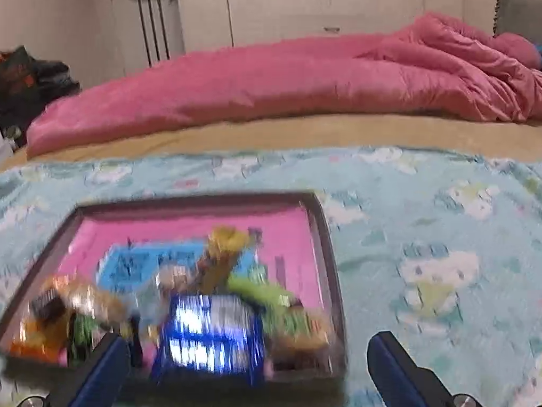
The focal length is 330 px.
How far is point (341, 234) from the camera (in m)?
0.347
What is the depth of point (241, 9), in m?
2.084
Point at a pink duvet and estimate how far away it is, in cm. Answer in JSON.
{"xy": [436, 65], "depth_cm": 71.0}
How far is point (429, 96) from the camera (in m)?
0.646
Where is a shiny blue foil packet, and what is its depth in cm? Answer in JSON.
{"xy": [214, 335], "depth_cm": 19.7}
